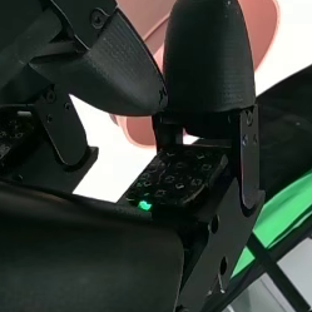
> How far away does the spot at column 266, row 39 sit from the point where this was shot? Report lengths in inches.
13.8 inches
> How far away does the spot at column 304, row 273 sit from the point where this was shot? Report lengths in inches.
63.9 inches
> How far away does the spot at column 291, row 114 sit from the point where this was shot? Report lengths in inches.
33.3 inches
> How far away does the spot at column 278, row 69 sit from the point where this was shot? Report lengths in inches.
23.7 inches
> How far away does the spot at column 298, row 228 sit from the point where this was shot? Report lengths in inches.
48.3 inches
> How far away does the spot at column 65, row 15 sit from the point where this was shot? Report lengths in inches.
3.4 inches
